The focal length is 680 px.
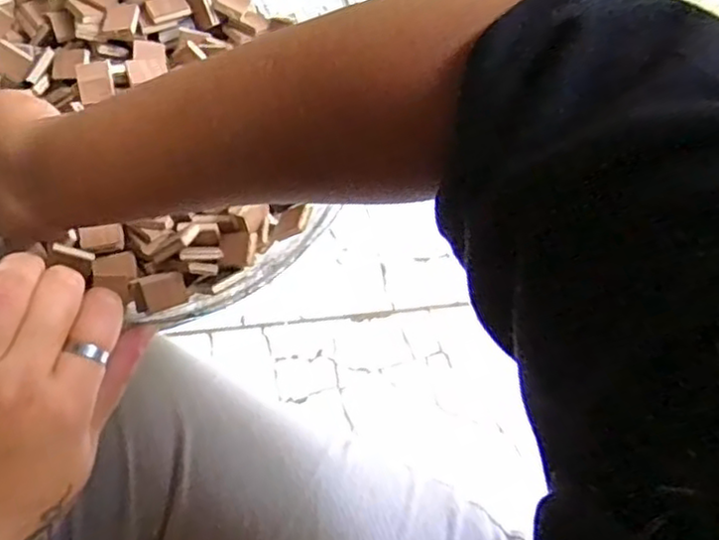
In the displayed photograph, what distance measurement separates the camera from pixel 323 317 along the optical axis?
0.58m

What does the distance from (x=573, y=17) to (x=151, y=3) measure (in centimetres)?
30.0

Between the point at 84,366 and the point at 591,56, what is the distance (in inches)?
7.88

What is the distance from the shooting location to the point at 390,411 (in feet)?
1.85

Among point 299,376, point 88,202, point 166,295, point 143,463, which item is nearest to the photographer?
point 88,202

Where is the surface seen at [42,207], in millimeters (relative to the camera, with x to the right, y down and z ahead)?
(-139, -27, 279)

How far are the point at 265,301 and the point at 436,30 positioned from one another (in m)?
0.39

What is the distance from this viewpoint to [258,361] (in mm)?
552

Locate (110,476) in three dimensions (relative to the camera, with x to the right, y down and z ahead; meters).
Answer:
(-0.120, 0.098, 0.323)

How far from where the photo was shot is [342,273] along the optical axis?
598mm

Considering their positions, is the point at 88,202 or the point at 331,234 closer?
the point at 88,202

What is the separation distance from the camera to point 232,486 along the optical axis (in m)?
0.34

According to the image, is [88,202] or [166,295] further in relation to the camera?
[166,295]

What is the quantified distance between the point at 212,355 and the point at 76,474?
0.943ft

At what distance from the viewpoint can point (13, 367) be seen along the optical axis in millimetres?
233

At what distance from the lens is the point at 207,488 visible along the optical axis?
33.9 centimetres

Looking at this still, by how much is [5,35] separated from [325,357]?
342 millimetres

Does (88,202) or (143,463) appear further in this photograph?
(143,463)

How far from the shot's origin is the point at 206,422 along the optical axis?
351 millimetres

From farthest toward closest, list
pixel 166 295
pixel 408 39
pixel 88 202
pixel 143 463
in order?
1. pixel 166 295
2. pixel 143 463
3. pixel 88 202
4. pixel 408 39

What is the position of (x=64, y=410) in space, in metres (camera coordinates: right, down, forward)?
(-0.108, 0.051, 0.242)

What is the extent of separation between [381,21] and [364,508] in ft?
0.86

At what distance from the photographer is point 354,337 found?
1.890 feet
